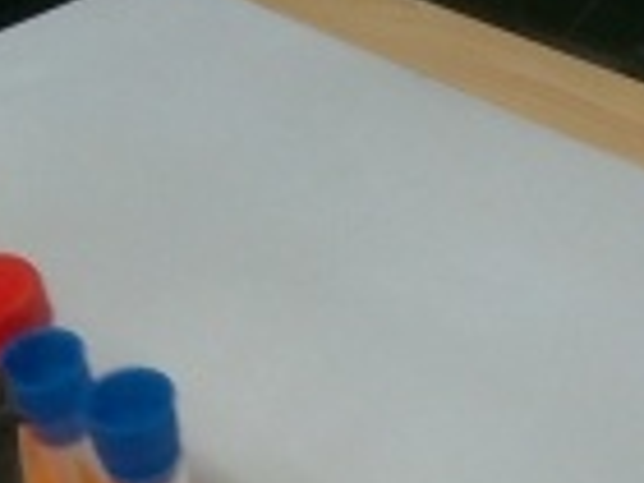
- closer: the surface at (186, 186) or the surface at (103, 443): The surface at (103, 443).
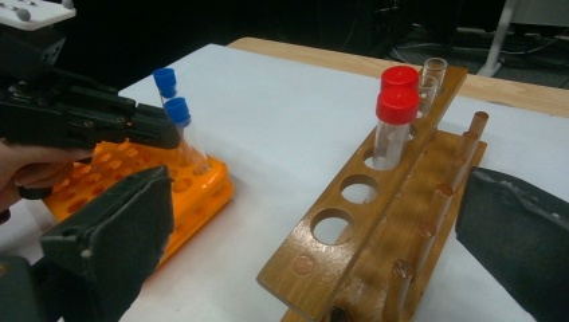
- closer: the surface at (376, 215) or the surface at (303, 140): The surface at (376, 215).
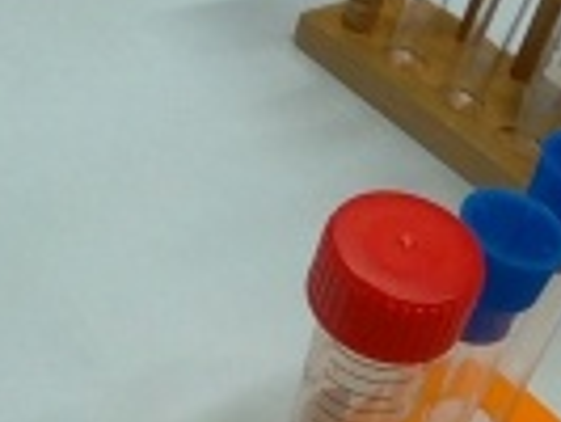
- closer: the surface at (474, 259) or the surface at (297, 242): The surface at (474, 259).
